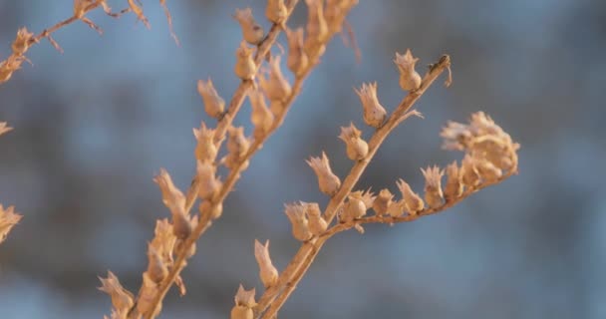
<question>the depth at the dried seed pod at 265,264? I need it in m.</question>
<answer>0.498 m.</answer>
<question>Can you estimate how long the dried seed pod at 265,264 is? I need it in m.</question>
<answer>My estimate is 0.021 m.</answer>
